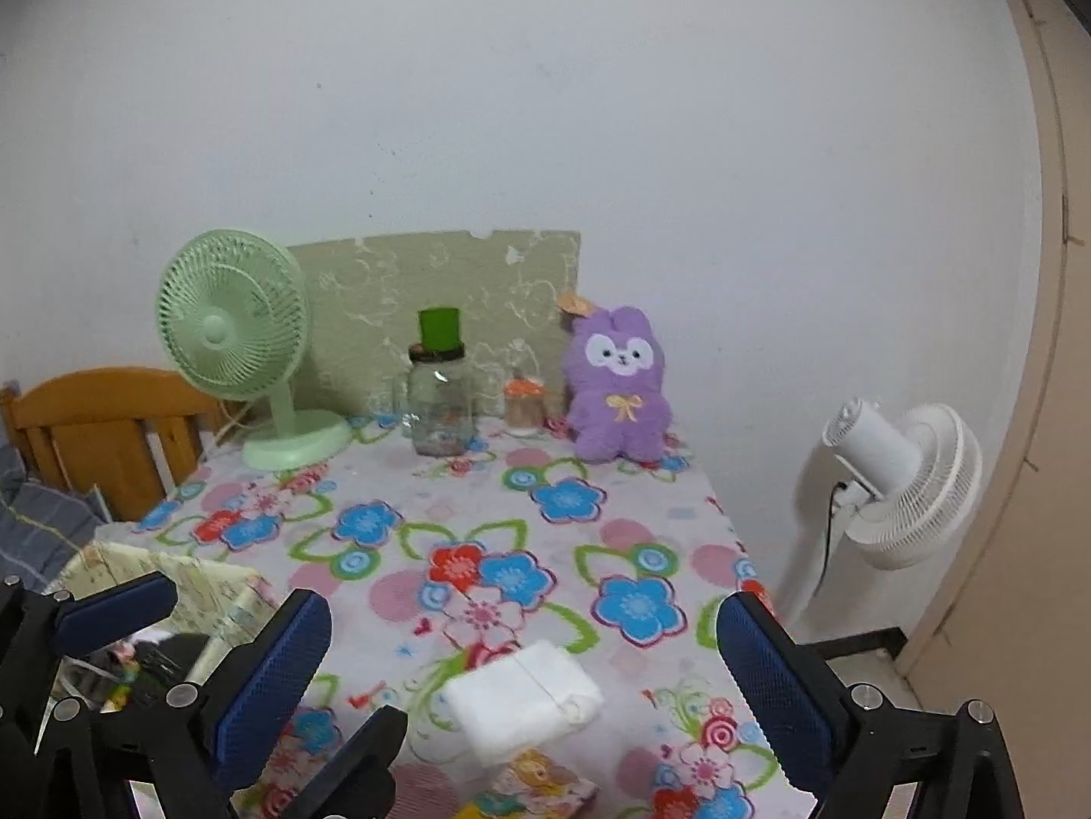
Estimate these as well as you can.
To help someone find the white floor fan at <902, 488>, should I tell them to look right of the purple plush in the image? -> yes
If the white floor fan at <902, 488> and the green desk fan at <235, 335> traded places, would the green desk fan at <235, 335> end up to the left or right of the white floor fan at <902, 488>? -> right
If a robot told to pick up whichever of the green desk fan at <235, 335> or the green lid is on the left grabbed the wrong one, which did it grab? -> the green lid
